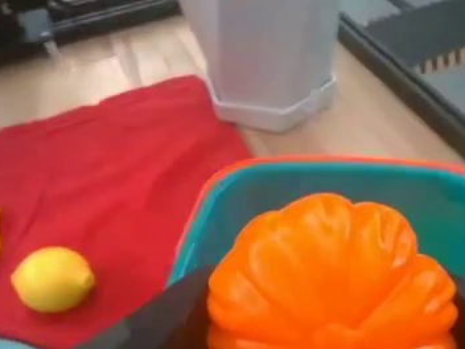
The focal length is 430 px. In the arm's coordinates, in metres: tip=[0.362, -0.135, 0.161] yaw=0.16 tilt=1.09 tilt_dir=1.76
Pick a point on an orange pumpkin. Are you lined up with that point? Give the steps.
Orange pumpkin: at (328, 319)
Where the gripper would land if lowered straight down: (321, 300)
Error right in the picture ~ -0.001 m
Error up in the picture ~ -0.016 m
Picture right, in the arm's axes = (cos(yaw), sin(yaw)) = (cos(0.16), sin(0.16)) = (0.987, 0.159)
Picture up, in the arm's axes = (-sin(yaw), cos(yaw)) = (-0.159, 0.987)
Move = error right * picture right + error up * picture up = -0.001 * (0.987, 0.159) + (-0.016) * (-0.159, 0.987) = (0.002, -0.016) m
Goal = tip + move = (0.362, -0.135) + (0.002, -0.016) = (0.364, -0.151) m
Length of the move = sqrt(0.002**2 + (-0.016)**2) = 0.016 m
Lined up (within 0.02 m)? 0.016 < 0.02, so yes
